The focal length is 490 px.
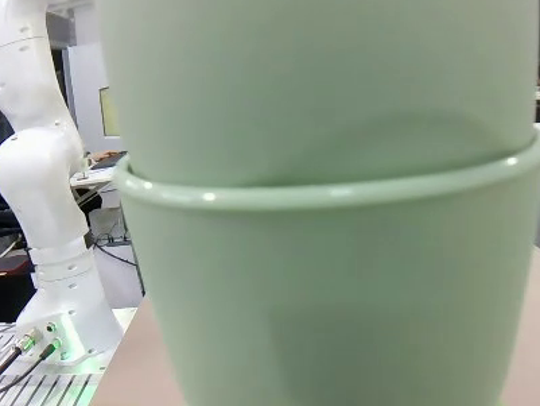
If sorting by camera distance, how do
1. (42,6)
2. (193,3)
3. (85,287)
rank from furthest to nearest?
(85,287) > (42,6) > (193,3)

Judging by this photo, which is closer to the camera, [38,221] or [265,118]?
[265,118]

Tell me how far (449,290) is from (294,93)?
0.108 ft

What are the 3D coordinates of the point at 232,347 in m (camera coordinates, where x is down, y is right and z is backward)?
(0.021, -0.006, -0.068)

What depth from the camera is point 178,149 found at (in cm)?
6.2

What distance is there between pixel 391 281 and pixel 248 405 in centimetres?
3.2

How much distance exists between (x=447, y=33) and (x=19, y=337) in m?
0.896

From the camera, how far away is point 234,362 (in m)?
0.070

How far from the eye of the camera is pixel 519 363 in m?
0.407

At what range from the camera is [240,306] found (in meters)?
0.064

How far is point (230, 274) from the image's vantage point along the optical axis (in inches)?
2.47

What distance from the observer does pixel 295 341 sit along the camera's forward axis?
6.4cm

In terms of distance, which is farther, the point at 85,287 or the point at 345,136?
the point at 85,287

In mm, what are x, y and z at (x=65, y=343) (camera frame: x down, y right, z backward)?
(234, -357, -759)

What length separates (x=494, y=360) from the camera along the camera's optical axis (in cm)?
7.2

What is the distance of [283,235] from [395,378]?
2.8 cm

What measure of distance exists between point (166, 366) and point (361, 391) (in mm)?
477

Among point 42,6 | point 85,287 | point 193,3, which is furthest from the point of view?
point 85,287

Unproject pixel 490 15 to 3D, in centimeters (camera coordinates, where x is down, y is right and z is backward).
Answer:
(-2.3, 2.6, -5.1)

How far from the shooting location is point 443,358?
6.5cm

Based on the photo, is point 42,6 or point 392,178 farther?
point 42,6

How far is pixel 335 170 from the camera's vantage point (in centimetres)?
5.7
